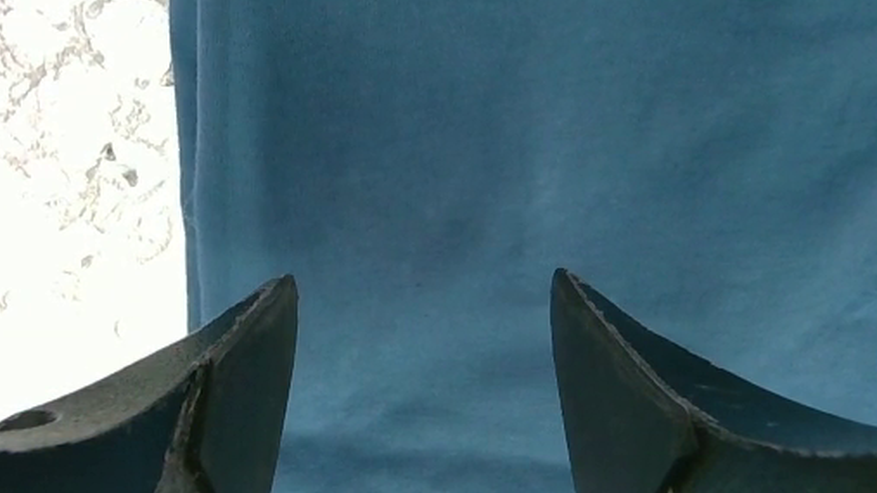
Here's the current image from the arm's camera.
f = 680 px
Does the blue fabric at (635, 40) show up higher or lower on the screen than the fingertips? higher
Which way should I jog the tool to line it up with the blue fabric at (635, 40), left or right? right
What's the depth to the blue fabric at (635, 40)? about 146 mm
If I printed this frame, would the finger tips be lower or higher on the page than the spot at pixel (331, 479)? higher
